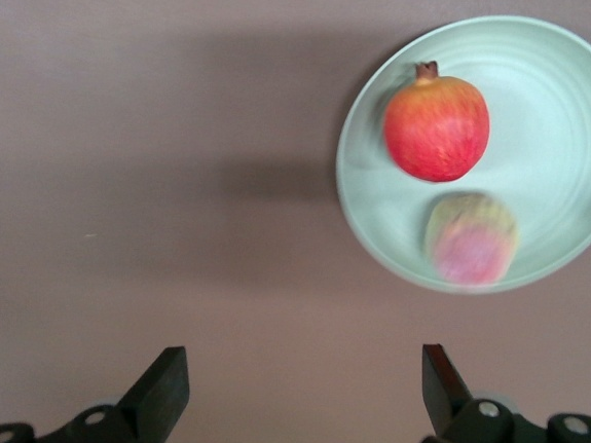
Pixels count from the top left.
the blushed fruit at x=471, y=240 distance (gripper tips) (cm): 18
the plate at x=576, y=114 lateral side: right
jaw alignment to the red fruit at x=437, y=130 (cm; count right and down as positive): [8, -10]
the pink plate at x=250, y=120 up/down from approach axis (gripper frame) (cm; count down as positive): Not in the image
